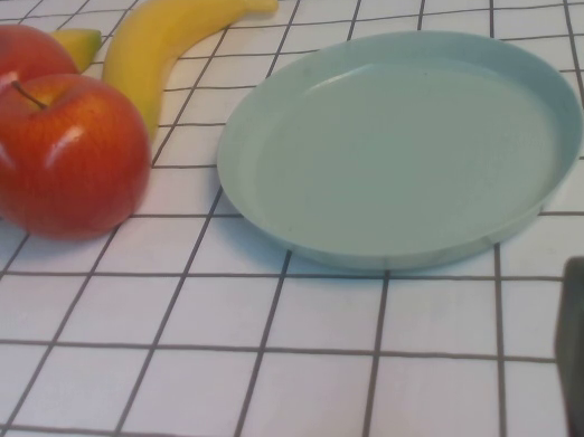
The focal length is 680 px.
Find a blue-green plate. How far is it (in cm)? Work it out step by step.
Pixel: (394, 151)
Opposite edges: (218, 168), (583, 132)
Size in pixels = √((583 − 218)² + (168 − 132)²) = 367 px
Physical size ≈ 18.7 cm
Depth = focal length × physical size ÷ size in pixels = 680 × 18.7 ÷ 367 = 34.6 cm
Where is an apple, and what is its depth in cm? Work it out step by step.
Pixel: (75, 154)
Opposite edges: (75, 75), (75, 238)
Size in pixels = 238 − 75 = 163 px
Physical size ≈ 7.9 cm
Depth = focal length × physical size ÷ size in pixels = 680 × 7.9 ÷ 163 = 33.0 cm
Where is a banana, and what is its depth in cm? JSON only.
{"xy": [180, 17], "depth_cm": 46.1}
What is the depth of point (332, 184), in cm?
35.4
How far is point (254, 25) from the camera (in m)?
0.51
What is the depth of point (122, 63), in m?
0.41
